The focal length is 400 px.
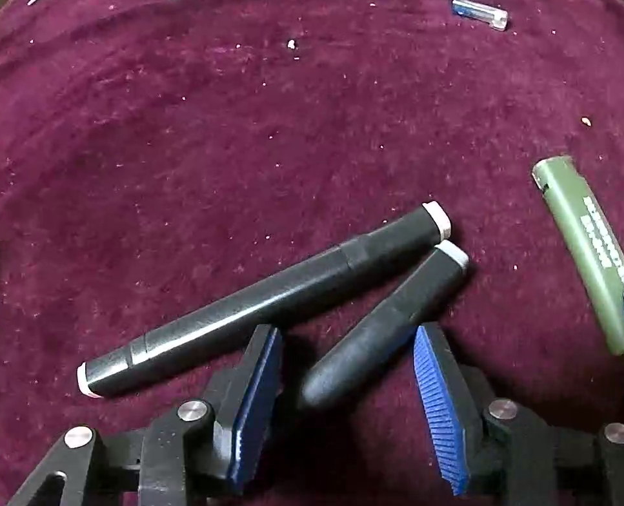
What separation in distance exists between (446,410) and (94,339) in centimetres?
13.3

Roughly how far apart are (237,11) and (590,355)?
0.262 meters

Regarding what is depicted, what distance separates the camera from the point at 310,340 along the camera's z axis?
0.130m

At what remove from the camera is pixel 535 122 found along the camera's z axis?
0.150m

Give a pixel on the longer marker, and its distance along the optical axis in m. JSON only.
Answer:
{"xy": [264, 303], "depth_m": 0.129}

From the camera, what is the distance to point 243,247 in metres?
0.148

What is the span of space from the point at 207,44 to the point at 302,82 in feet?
0.252

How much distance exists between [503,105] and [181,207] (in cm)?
14.9

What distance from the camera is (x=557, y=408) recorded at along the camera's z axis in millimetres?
105

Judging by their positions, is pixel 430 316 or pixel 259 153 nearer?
pixel 430 316

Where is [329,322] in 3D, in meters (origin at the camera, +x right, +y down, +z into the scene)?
(0.006, 0.023, 0.131)

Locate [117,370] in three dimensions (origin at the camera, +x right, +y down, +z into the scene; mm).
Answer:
(-70, 42, 127)

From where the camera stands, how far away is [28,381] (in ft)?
0.454

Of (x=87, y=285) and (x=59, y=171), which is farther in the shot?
(x=59, y=171)

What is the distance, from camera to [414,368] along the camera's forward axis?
120 millimetres

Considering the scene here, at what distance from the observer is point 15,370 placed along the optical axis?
0.464 ft

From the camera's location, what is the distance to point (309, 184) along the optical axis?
154mm

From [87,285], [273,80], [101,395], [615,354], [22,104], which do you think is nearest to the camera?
[615,354]

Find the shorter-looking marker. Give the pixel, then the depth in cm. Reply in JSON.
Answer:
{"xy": [387, 325], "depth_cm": 11.9}

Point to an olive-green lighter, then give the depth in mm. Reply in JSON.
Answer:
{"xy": [593, 261], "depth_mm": 112}
